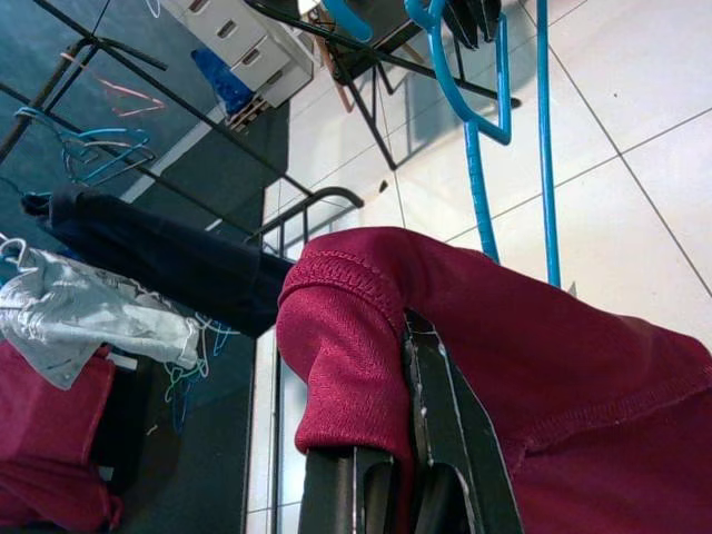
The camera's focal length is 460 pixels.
Which is further off, the point at (161, 265) or the point at (454, 284)?
=> point at (161, 265)
How much distance separates the camera from the point at (45, 290) in cm? Digits only.
=> 69.4
How far from the camera would you say the point at (412, 386) is in cm? Digits only.
=> 7.7
How much more depth does the point at (478, 290) have than the point at (477, 402) in cm? Digits only.
=> 4.2
